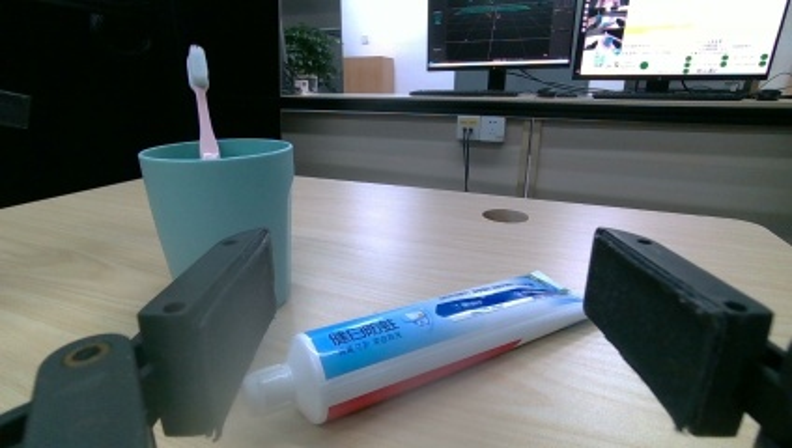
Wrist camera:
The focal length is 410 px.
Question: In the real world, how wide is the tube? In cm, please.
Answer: 3.8

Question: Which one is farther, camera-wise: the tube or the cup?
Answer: cup

